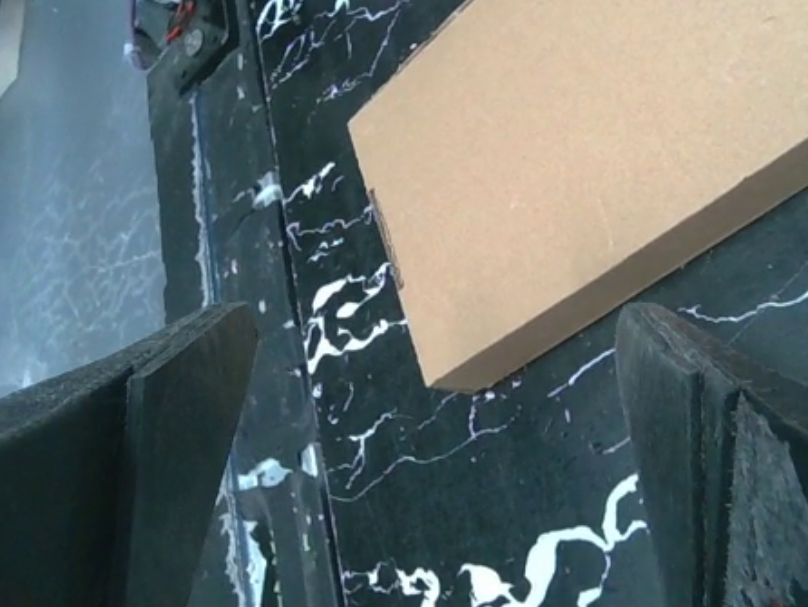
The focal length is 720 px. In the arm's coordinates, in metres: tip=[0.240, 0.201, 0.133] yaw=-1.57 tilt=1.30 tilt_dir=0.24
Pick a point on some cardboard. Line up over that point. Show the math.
Cardboard: at (727, 20)
Going straight down, the gripper lands at: (667, 375)
Offset right in the picture ≈ 0.046 m
Offset up in the picture ≈ 0.098 m
Picture right, in the arm's axes = (cos(yaw), sin(yaw)) = (cos(-1.57), sin(-1.57)) = (0.001, -1.000)
Picture up, in the arm's axes = (-sin(yaw), cos(yaw)) = (1.000, 0.001)
Move = offset right × picture right + offset up × picture up = 0.046 × (0.001, -1.000) + 0.098 × (1.000, 0.001) = (0.098, -0.046) m
Target = tip + move = (0.240, 0.201) + (0.098, -0.046) = (0.338, 0.155) m
Length of the move = √(0.098² + (-0.046)²) = 0.108 m
Lined up to begin with (within 0.02 m)? 0.108 ≥ 0.02, so no
